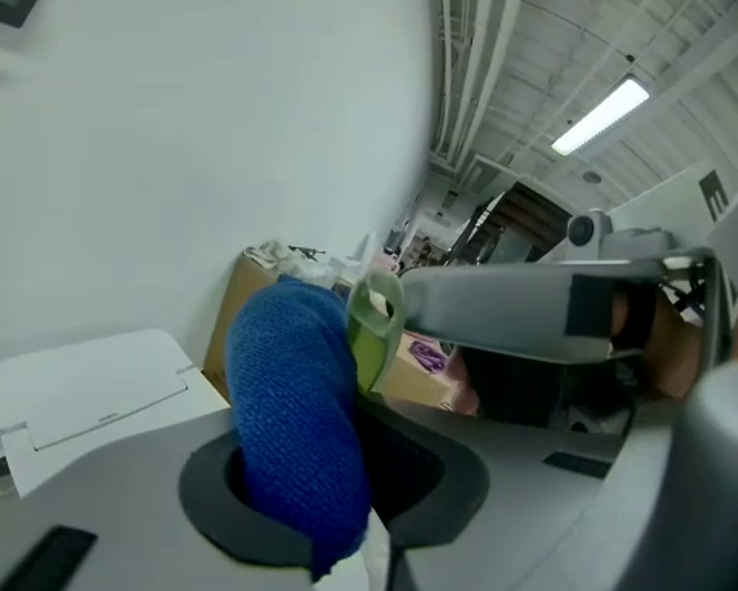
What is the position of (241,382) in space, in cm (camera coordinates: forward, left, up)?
(6.7, 4.1, -3.0)

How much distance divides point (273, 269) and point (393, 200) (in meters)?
1.854

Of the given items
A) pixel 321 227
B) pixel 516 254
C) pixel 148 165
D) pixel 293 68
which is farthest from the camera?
pixel 516 254

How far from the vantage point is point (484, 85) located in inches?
53.49

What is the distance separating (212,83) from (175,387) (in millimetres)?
629

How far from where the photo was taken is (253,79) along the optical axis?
374 mm

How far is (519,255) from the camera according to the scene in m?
2.778

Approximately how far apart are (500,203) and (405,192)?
151.6 cm

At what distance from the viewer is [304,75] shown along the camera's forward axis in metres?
0.496

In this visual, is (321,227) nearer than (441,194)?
Yes

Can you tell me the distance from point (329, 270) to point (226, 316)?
0.509m

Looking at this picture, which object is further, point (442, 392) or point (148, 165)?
point (442, 392)

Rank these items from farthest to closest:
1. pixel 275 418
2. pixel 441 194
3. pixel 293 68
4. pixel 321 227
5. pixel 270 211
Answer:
pixel 441 194
pixel 321 227
pixel 270 211
pixel 293 68
pixel 275 418

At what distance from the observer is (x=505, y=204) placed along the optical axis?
2996mm

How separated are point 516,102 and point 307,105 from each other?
222.7cm

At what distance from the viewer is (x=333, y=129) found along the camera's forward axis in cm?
78.3

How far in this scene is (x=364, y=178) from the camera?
4.343 feet

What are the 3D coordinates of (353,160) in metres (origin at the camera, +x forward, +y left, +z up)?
(1.076, 0.062, 0.691)

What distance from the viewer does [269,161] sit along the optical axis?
0.593 metres

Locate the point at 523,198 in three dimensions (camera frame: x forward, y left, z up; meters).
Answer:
(2.828, -2.172, 1.280)

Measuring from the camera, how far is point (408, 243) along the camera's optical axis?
408.1 centimetres

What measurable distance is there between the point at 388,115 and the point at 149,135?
1.268 metres

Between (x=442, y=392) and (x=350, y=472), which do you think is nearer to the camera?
(x=350, y=472)
